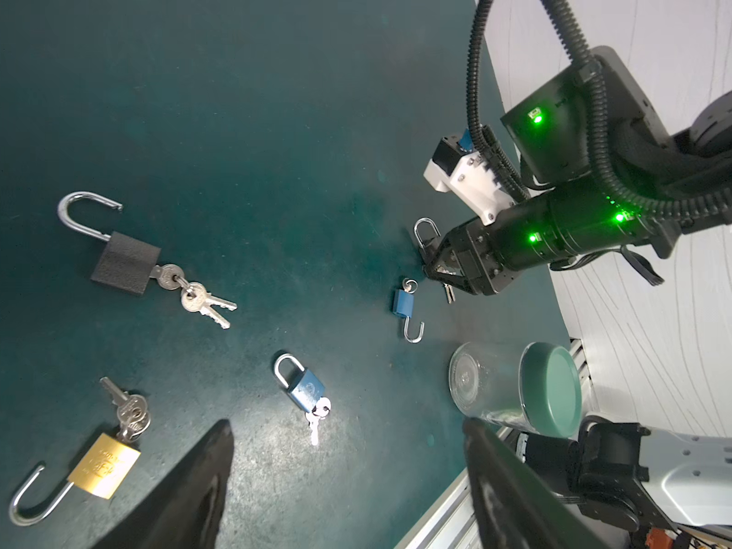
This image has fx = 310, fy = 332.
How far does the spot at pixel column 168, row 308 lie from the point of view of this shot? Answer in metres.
Around 0.207m.

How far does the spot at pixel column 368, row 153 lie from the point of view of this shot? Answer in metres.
Around 0.352m.

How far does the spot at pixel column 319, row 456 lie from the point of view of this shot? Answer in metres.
Around 0.264m.

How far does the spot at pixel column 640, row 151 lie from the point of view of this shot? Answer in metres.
Around 0.193m.

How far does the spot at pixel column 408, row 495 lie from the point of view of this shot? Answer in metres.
Around 0.320m.

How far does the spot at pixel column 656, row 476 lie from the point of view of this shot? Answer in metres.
Around 0.320m.

